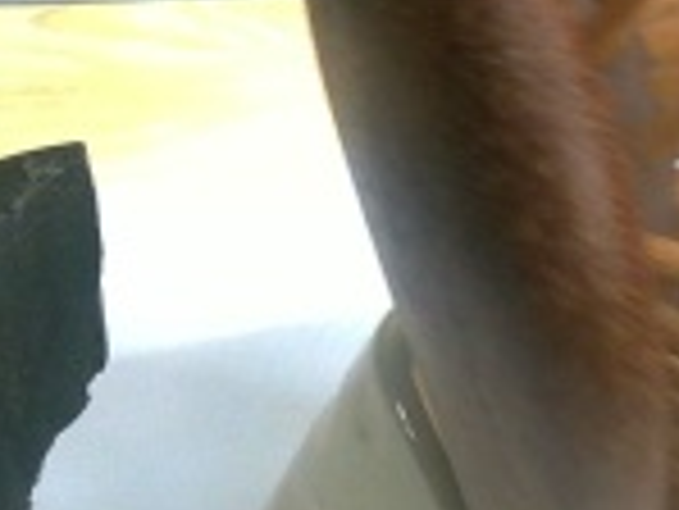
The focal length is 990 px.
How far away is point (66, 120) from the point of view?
339 mm

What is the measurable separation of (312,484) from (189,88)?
0.20 meters

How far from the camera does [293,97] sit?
1.226 ft

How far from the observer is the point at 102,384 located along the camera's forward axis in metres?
0.27

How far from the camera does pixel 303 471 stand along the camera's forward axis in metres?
0.20

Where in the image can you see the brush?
(485, 207)

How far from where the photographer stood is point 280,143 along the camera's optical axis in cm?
34.0

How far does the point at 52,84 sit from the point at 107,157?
4.5 cm

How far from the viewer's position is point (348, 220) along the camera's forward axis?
325mm

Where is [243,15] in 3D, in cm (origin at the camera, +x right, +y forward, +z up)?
(-3.8, 39.4, 9.6)

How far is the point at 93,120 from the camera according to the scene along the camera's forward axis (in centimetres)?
34.2

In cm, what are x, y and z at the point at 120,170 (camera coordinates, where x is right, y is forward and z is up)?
(-6.7, 31.6, 2.7)

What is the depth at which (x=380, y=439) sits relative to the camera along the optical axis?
0.17 meters
